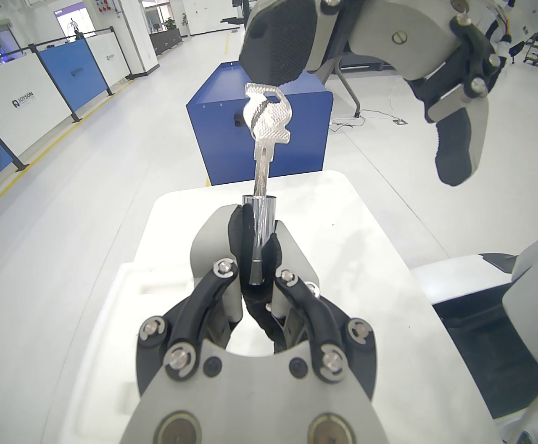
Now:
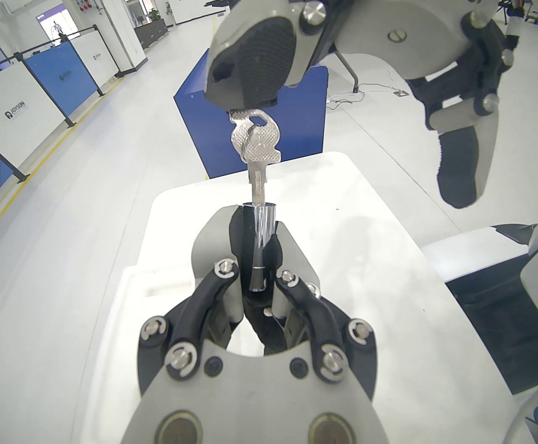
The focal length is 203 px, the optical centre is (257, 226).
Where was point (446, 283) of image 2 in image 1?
[433, 305]
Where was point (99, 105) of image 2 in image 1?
[107, 104]
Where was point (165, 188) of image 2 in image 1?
[164, 191]
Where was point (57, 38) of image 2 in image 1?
[72, 34]
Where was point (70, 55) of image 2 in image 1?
[84, 53]
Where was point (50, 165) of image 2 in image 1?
[51, 158]
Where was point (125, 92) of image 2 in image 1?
[134, 94]
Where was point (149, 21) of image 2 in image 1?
[164, 29]
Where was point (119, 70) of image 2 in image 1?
[130, 72]
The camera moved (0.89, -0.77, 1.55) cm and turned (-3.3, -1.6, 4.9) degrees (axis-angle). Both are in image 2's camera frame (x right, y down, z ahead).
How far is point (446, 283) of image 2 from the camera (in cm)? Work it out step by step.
Same point in image 1: (433, 305)
Lens distortion: too large to triangulate
Estimated depth ≈ 57.1 cm
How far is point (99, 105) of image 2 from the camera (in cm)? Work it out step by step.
Same point in image 1: (107, 104)
Lens distortion: too large to triangulate
Estimated depth ≈ 361.3 cm
